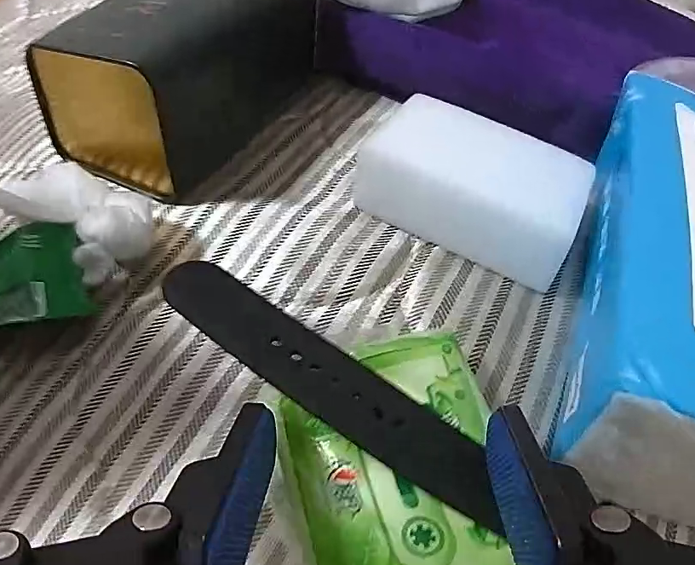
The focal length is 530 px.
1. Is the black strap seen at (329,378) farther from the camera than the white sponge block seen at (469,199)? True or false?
False
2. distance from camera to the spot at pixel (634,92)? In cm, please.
16.9cm
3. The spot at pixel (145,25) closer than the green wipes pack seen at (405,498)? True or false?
False
